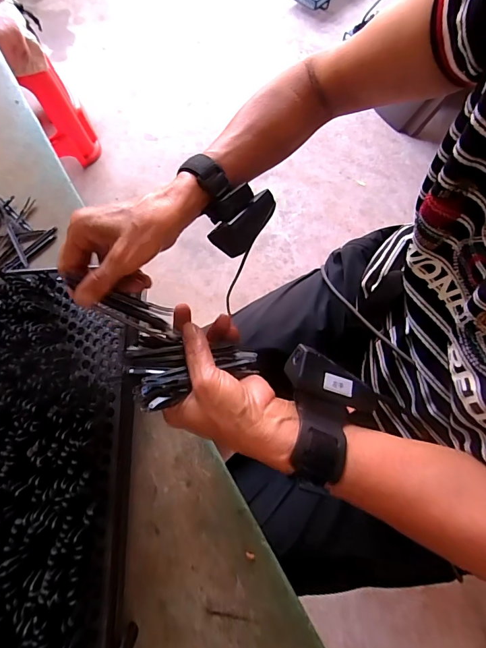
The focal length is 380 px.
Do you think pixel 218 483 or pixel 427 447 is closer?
pixel 427 447

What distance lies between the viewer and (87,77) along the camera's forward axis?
113.6 centimetres

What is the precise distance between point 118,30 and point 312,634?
5.560ft

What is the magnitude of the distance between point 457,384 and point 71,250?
31.1 centimetres

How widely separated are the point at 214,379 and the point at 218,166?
174 millimetres

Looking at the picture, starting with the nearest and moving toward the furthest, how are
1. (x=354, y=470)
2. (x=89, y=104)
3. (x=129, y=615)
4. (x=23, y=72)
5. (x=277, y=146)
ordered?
(x=354, y=470)
(x=277, y=146)
(x=129, y=615)
(x=23, y=72)
(x=89, y=104)

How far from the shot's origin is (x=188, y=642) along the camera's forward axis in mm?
414

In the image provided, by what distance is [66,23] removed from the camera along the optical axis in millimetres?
1163

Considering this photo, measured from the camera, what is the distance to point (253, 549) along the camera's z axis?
1.406ft

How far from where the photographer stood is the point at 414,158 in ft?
3.73

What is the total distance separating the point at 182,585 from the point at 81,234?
1.097 ft

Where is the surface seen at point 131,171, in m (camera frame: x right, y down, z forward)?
(-0.361, -0.499, 1.115)

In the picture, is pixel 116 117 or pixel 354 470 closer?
pixel 354 470

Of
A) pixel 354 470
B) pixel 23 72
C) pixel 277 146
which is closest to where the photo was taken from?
pixel 354 470

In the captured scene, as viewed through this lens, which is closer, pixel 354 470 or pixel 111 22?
pixel 354 470

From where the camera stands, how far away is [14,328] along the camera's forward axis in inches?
13.42

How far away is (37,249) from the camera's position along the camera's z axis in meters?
0.47

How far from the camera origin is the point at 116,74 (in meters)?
1.18

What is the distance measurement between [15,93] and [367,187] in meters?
0.99

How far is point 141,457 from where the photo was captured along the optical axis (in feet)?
1.46

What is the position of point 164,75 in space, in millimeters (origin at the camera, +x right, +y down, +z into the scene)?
(-283, -901, 1170)

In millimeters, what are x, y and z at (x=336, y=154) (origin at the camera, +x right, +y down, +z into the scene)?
(297, -545, 1114)

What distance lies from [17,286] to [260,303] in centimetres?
30.4
